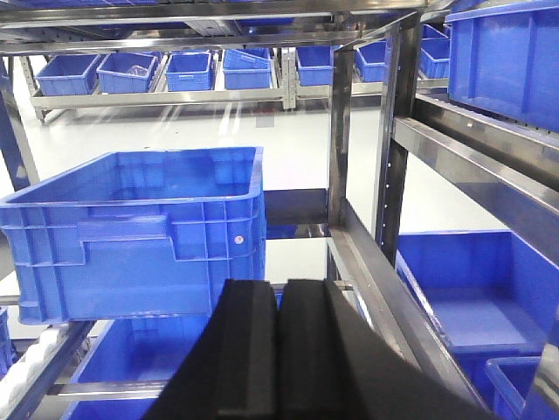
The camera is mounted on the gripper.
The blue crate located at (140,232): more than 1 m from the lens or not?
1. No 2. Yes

1. No

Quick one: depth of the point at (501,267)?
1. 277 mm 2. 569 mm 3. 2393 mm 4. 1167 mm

4. 1167 mm

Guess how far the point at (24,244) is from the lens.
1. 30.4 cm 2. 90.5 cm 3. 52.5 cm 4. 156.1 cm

3. 52.5 cm

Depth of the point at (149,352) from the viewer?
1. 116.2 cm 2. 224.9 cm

1. 116.2 cm

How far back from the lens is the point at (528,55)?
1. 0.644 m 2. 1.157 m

1. 0.644 m

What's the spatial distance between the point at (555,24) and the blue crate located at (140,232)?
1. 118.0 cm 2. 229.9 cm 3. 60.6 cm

3. 60.6 cm

